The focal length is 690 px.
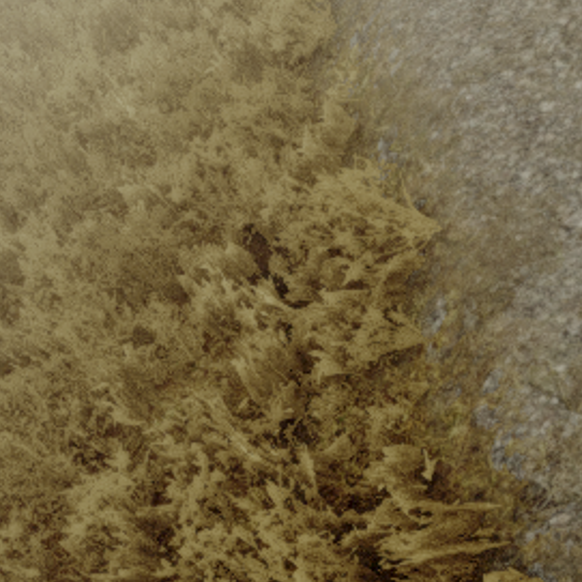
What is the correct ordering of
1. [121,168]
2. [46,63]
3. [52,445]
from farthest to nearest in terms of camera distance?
[46,63] > [121,168] > [52,445]

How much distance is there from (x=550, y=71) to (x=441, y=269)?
3.75ft

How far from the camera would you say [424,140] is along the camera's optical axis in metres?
3.92

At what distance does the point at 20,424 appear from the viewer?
368 cm

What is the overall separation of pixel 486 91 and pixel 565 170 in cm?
74

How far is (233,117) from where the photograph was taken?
453cm

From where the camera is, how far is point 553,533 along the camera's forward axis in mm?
2384

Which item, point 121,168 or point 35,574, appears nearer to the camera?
point 35,574

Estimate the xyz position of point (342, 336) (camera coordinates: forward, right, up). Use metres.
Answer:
(3.56, 0.27, -0.26)

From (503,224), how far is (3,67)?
16.2ft

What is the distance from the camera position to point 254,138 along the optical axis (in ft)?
15.8

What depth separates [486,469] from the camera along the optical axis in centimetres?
278

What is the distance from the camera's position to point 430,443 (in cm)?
310

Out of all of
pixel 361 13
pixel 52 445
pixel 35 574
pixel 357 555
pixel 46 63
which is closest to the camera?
pixel 357 555

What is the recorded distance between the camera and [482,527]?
2.68 m

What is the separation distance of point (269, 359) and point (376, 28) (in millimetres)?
2344

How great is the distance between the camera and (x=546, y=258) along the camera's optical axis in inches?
119

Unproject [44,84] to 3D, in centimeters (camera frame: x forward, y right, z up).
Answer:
(625, -206, 163)

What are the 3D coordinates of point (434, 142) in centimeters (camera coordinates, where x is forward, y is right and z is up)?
(383, 75, 73)

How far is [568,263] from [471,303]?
44cm

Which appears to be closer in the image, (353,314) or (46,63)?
(353,314)

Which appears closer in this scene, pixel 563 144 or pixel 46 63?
pixel 563 144

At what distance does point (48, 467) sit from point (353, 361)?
1.77 metres
